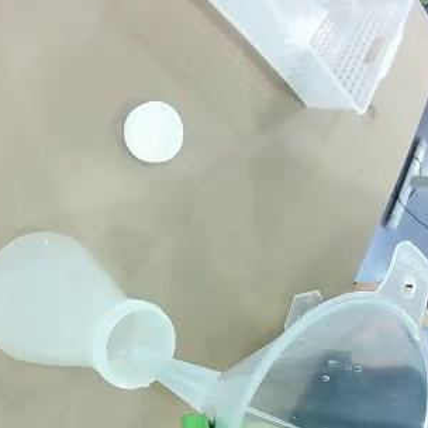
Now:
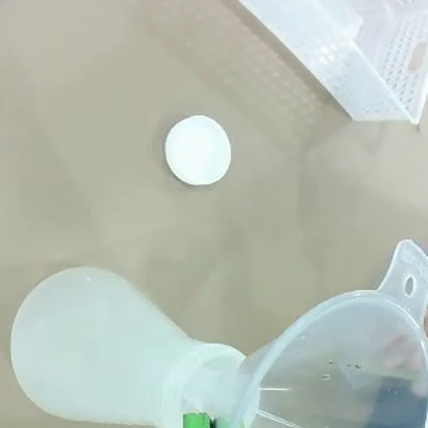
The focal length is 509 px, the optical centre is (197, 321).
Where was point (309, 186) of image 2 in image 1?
[258, 166]
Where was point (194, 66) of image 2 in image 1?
[157, 56]
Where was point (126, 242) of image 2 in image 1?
[85, 211]
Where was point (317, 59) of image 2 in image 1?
[274, 51]
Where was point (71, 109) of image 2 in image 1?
[42, 93]
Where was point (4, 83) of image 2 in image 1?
out of view
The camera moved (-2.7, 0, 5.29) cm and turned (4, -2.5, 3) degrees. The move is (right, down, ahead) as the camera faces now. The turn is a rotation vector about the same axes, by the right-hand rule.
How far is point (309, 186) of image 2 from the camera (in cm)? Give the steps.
Same point in image 1: (258, 166)
Lens distortion: too large to triangulate
Depth by eye ~ 46.0 cm
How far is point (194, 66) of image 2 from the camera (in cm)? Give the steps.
Same point in image 1: (157, 56)
Lens distortion: too large to triangulate
Depth by eye ~ 37.8 cm
